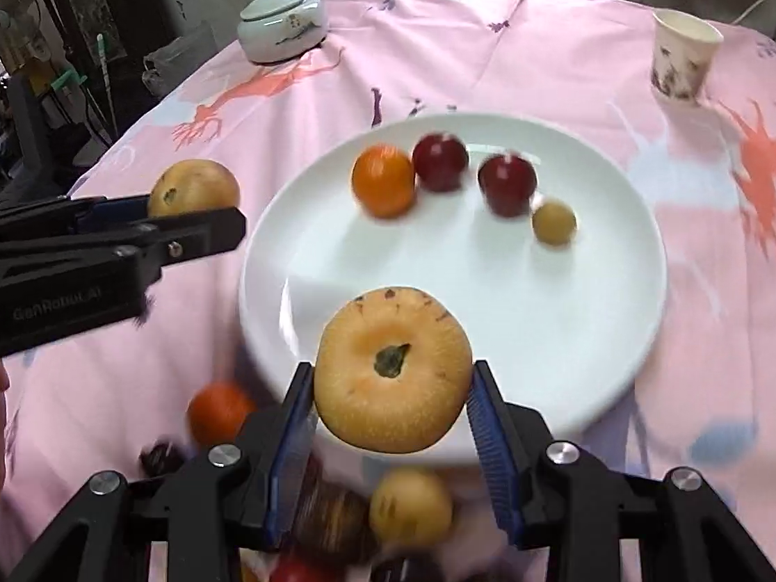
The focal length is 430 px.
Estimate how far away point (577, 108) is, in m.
0.351
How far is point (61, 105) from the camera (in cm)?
216.2
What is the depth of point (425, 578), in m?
0.144
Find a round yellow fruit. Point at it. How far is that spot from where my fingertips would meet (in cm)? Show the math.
Where the fingertips would meet: pixel (399, 383), depth ≈ 12.9 cm
Round yellow fruit: pixel (395, 402), depth ≈ 10.3 cm
Ahead = object depth − fingertip depth = 10.3 − 12.9 = -2.6 cm
Right of the fingertips ≈ -0.1 cm
Down from the fingertips ≈ -0.2 cm
Distance = √(ahead² + right² + down²) = √((-2.6)² + (-0.1)² + (-0.2)²) = 2.6 cm
